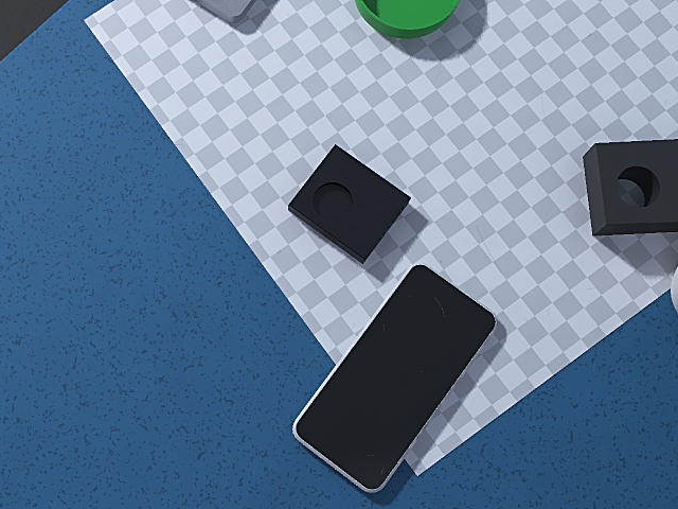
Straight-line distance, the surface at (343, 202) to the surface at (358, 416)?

14.5 centimeters

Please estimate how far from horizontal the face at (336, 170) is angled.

0°

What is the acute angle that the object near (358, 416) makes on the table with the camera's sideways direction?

54°

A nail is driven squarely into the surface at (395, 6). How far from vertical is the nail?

0°

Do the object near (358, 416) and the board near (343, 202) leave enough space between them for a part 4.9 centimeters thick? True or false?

false

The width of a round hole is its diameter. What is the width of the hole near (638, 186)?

2.8 centimeters

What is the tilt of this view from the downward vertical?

14°

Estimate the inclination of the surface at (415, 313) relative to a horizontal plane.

0°

